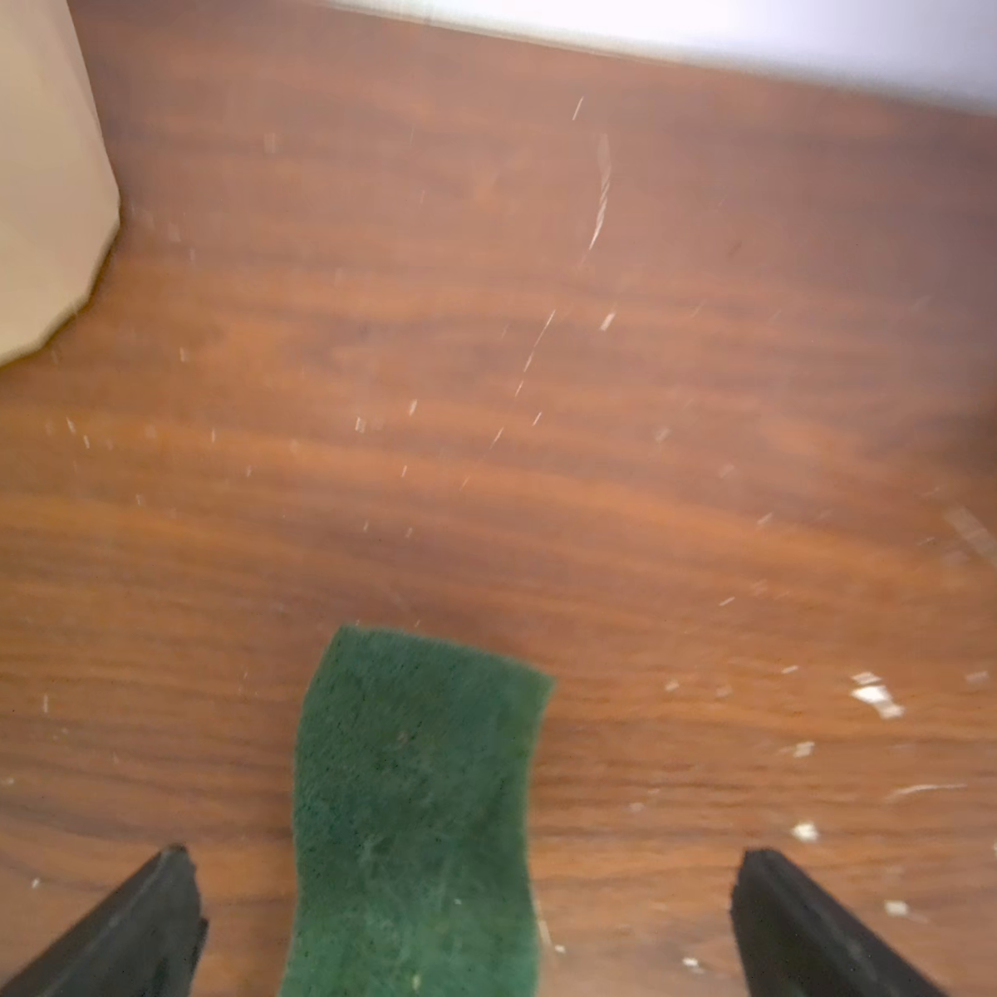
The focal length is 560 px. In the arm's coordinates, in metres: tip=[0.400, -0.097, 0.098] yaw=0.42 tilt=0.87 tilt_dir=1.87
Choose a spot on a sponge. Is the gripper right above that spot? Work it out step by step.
Sponge: pixel (415, 811)
Going straight down, the gripper lands at: (430, 832)
Offset right in the picture ~ -0.005 m
Offset up in the picture ~ 0.004 m
Picture right, in the arm's axes = (cos(yaw), sin(yaw)) = (cos(0.42), sin(0.42)) = (0.913, 0.408)
Picture up, in the arm's axes = (-sin(yaw), cos(yaw)) = (-0.408, 0.913)
Move = offset right * picture right + offset up * picture up = -0.005 * (0.913, 0.408) + 0.004 * (-0.408, 0.913) = (-0.006, 0.002) m
Target = tip + move = (0.400, -0.097) + (-0.006, 0.002) = (0.394, -0.095) m
Length of the move = sqrt((-0.006)**2 + 0.002**2) = 0.006 m
Lined up (within 0.02 m)? 0.006 < 0.02, so yes
